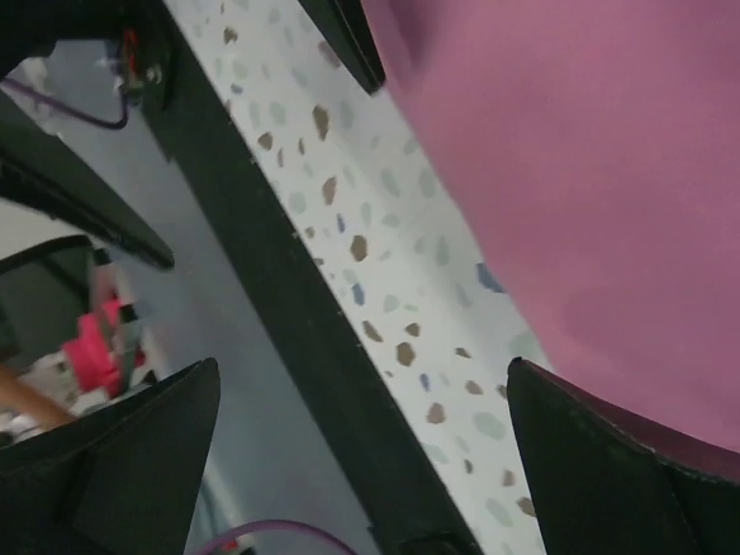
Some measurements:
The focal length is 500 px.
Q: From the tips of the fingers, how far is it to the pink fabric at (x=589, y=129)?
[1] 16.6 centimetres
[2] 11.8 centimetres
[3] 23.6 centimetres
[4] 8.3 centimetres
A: [2] 11.8 centimetres
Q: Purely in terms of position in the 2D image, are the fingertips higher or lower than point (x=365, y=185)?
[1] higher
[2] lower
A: [2] lower
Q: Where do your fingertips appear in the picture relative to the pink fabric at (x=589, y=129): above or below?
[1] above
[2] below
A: [2] below
